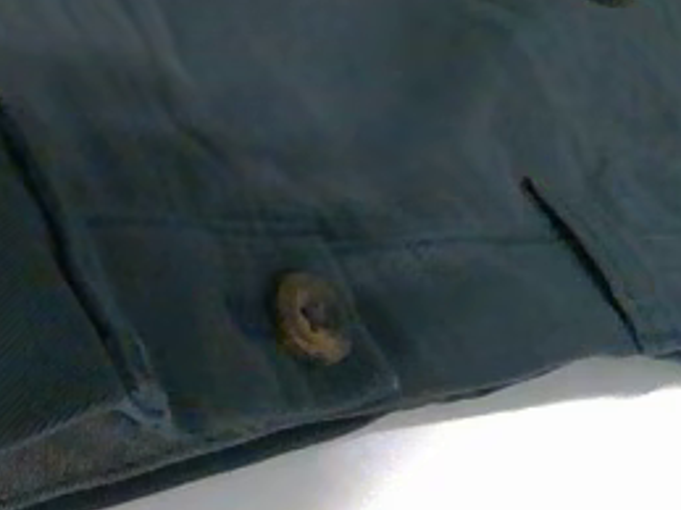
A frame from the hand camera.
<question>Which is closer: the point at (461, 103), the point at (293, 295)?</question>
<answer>The point at (293, 295).</answer>
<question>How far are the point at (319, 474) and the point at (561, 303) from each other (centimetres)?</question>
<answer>8.1 centimetres.</answer>
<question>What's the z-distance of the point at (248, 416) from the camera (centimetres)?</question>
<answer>17.5 centimetres.</answer>
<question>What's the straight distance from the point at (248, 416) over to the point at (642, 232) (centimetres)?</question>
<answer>14.3 centimetres.</answer>
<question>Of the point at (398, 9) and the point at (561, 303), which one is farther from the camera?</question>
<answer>The point at (398, 9).</answer>
